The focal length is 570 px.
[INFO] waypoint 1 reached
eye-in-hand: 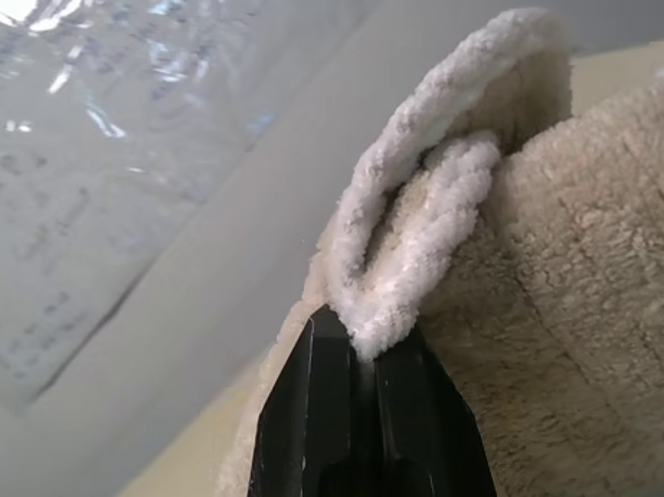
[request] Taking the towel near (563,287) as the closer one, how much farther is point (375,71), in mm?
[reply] 968 mm.
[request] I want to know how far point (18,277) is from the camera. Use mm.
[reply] 1109 mm.
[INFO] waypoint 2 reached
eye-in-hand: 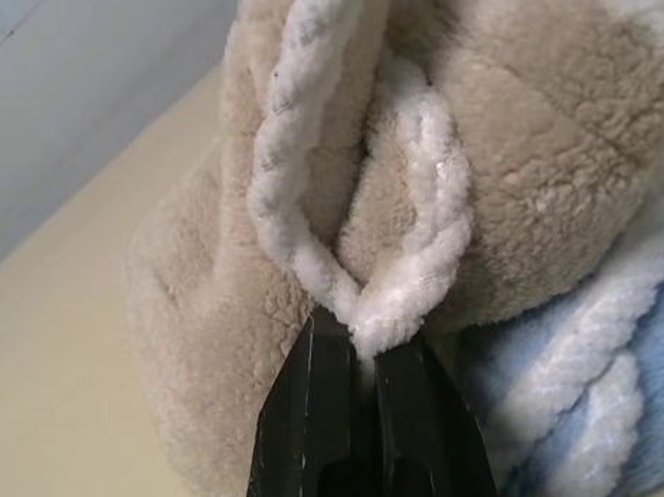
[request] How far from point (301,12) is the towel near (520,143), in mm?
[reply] 45 mm.
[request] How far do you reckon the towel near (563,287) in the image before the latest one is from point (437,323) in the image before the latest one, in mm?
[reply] 26 mm.
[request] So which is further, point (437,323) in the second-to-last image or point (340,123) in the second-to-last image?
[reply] Point (340,123) in the second-to-last image.
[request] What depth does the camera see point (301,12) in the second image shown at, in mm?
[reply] 92 mm.
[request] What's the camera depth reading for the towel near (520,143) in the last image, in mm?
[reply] 104 mm.
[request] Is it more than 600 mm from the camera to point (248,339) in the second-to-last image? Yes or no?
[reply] Yes.
